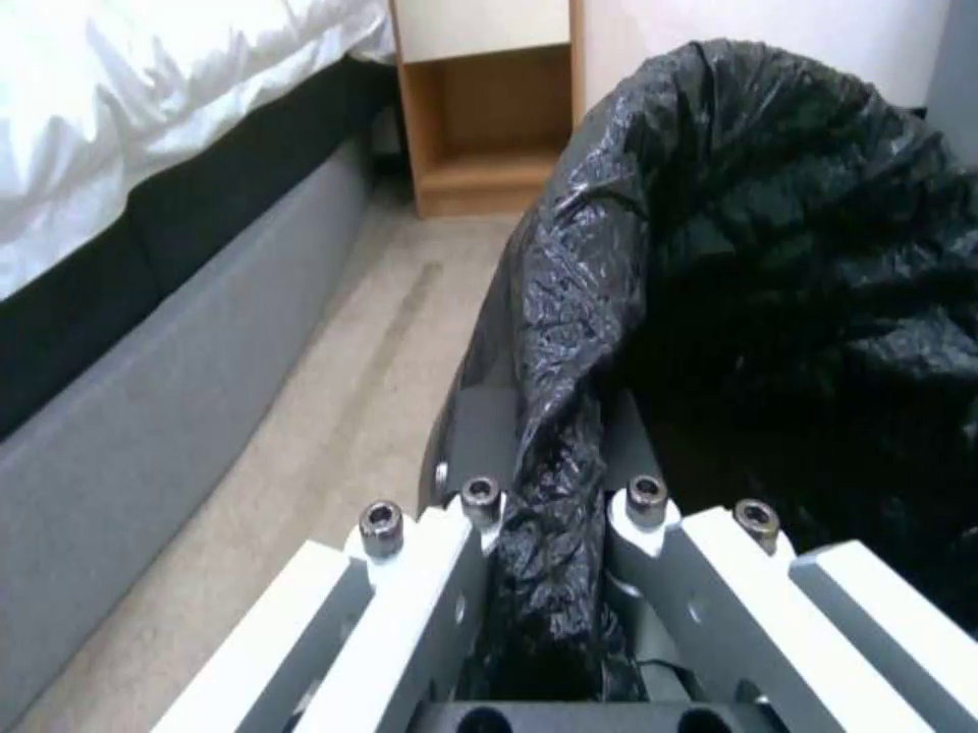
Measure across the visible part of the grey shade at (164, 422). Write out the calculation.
Actual size ~ 18.9 cm
Opposite edges: (95, 364), (223, 472)
Apparent size = sqrt((223 - 95)**2 + (472 - 364)**2) = 167 px
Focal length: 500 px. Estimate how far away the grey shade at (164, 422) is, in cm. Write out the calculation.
Depth = focal length * actual size / apparent size = 500 * 18.9 / 167 = 56.6 cm
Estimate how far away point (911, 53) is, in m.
1.188
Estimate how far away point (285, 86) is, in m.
0.757
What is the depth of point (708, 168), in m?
0.149
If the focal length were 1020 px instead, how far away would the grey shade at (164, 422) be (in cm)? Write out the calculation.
Depth = focal length * actual size / apparent size = 1020 * 18.9 / 167 = 115.4 cm
